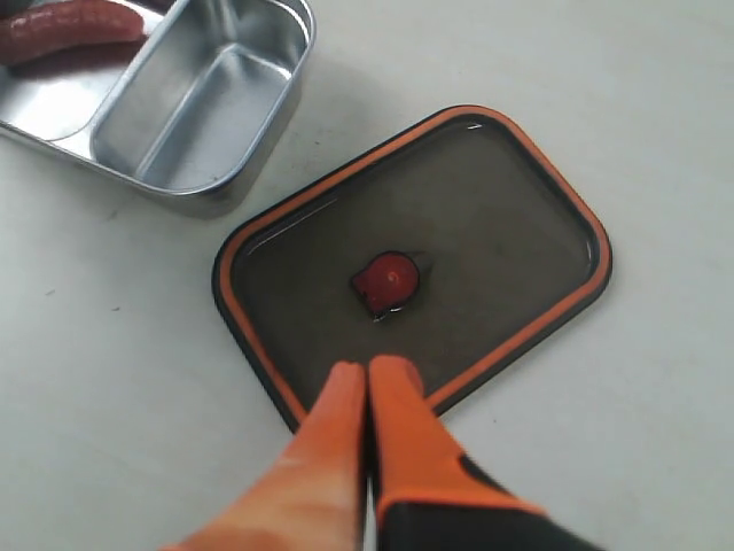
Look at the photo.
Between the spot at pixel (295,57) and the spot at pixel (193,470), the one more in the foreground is the spot at pixel (193,470).
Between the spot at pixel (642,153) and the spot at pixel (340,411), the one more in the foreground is the spot at pixel (340,411).
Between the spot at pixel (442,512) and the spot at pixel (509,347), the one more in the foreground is the spot at pixel (442,512).
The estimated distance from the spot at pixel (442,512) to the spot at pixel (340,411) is 3.0 centimetres.
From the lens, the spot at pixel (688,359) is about 34.7 centimetres away.
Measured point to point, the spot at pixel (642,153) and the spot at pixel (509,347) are 18.3 centimetres apart.
